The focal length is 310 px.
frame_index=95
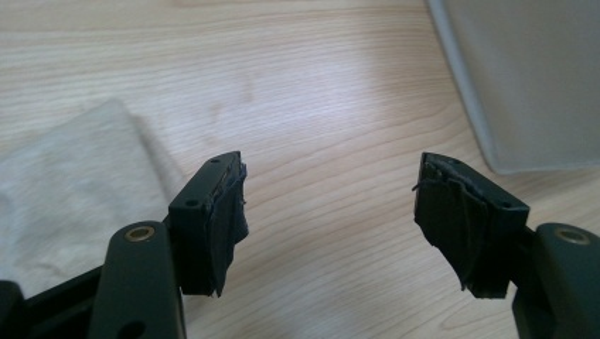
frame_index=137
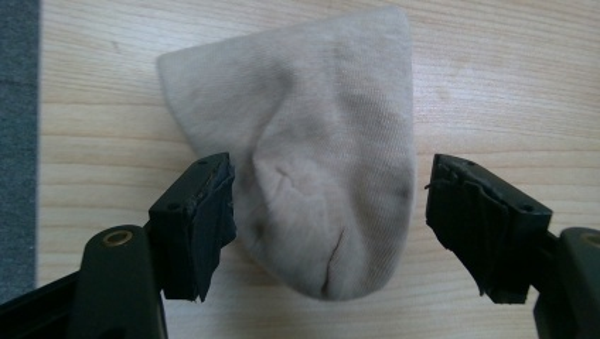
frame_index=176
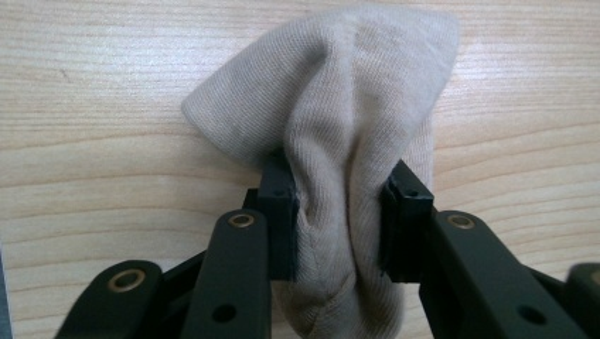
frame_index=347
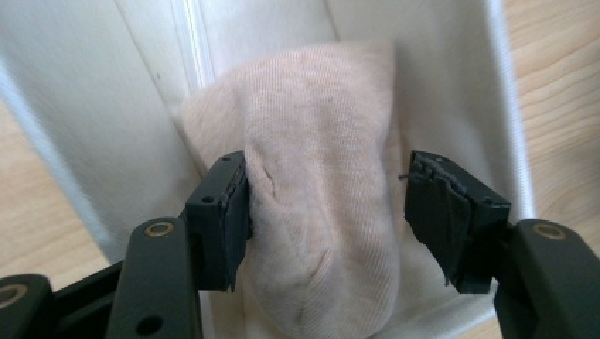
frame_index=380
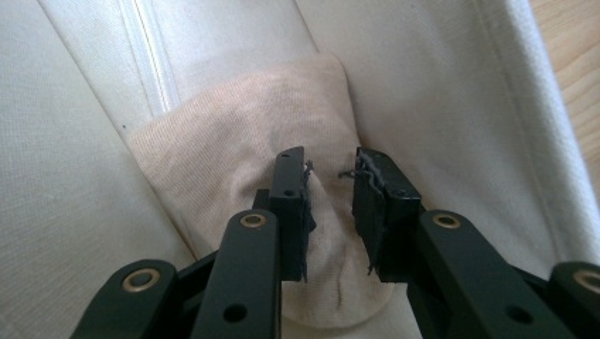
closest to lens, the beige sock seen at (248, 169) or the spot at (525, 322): spot at (525, 322)
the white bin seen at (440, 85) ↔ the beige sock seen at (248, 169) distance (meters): 0.058
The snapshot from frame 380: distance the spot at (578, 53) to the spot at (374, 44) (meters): 0.170
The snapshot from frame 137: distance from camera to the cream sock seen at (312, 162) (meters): 0.110
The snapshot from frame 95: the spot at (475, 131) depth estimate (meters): 0.205
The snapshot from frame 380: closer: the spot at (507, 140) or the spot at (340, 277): spot at (507, 140)
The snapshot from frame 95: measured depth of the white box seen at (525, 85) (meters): 0.170
